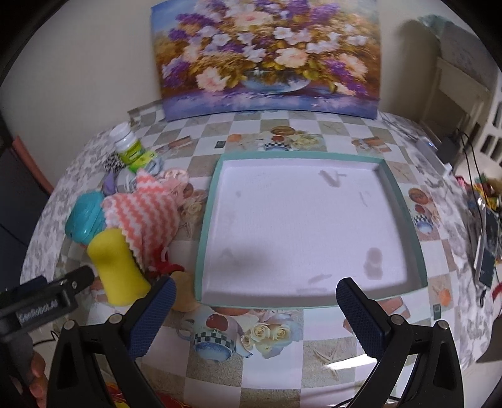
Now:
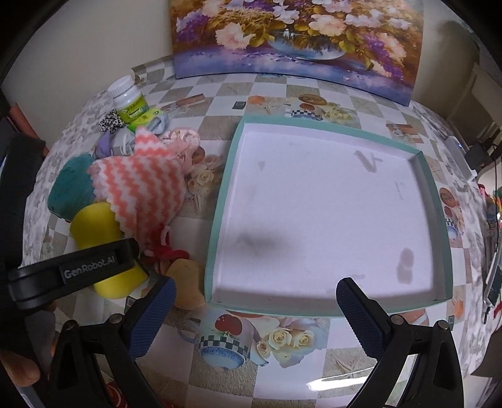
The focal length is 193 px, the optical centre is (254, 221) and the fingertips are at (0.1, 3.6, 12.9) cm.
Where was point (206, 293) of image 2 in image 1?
[197, 295]
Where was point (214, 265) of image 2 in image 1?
[202, 274]
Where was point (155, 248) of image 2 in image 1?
[157, 264]
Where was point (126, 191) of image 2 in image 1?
[133, 220]
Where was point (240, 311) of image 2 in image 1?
[225, 310]
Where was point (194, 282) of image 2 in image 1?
[188, 288]
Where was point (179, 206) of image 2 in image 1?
[175, 231]
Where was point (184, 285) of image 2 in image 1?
[180, 290]
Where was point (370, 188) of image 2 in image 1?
[334, 201]
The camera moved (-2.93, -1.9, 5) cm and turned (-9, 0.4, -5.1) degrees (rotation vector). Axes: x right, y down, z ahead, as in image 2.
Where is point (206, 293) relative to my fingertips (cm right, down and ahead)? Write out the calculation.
Same point in image 1: (197, 295)
Lens distortion: small
Without the rotation = (197, 295) rotated by (9, -0.4, 5.1) degrees = (193, 257)
Parallax in y = 257 − 293 = -36 px
Pixels from centre = 257 − 221 = 36 px
Depth = (focal length × move down − pixels from centre × move ahead) ÷ parallax = (193 × (-1.9) − 36 × 5) ÷ (-36) = (-366.7 − 180) ÷ (-36) = -546.7 ÷ (-36) = 15.2 cm
Right of the camera ≈ -4.0 cm
Down from the camera ≈ 6.1 cm
Offset = (right, down, depth) − fingertips = (-4.0, 6.1, 15.2) − (0.1, 3.6, 12.9) = (-4.1, 2.5, 2.3) cm
Would closing now pinch that exact spot? no
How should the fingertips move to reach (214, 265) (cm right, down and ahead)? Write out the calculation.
Same point in image 1: (202, 274)
Lens distortion: small
Without the rotation = (202, 274) rotated by (9, -0.4, 5.1) degrees = (199, 238)
Parallax in y = 238 − 265 = -27 px
Pixels from centre = 238 − 221 = 17 px
Depth = (focal length × move down − pixels from centre × move ahead) ÷ parallax = (193 × (-1.9) − 17 × 5) ÷ (-27) = (-366.7 − 85) ÷ (-27) = -451.7 ÷ (-27) = 16.7 cm
Right of the camera ≈ -3.6 cm
Down from the camera ≈ 4.0 cm
Offset = (right, down, depth) − fingertips = (-3.6, 4.0, 16.7) − (0.1, 3.6, 12.9) = (-3.7, 0.4, 3.8) cm
Would closing now pinch that exact spot? no
